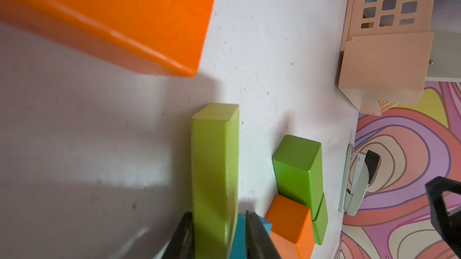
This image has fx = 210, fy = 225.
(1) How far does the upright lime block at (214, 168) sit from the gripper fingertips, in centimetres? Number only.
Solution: 3.0
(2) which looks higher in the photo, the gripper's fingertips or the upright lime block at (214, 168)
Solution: the upright lime block at (214, 168)
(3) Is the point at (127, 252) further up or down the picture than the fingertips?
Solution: down
